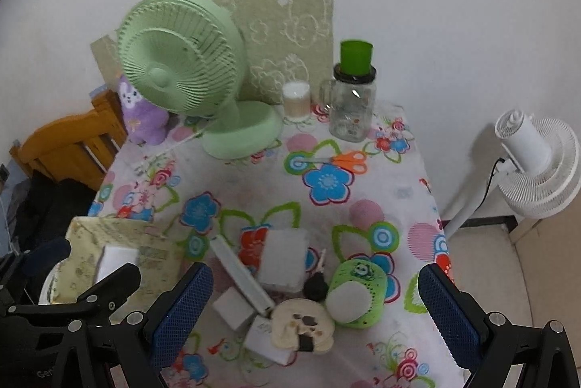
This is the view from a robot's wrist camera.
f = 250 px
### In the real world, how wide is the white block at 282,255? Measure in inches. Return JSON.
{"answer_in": 2.3}

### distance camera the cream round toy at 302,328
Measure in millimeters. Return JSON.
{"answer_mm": 253}

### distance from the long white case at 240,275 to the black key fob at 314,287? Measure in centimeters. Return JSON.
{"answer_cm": 9.7}

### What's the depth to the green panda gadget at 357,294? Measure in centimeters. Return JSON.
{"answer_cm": 28.0}

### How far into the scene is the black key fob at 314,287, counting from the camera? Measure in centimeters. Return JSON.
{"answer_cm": 30.6}

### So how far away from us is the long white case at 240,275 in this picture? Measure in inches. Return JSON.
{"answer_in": 11.0}

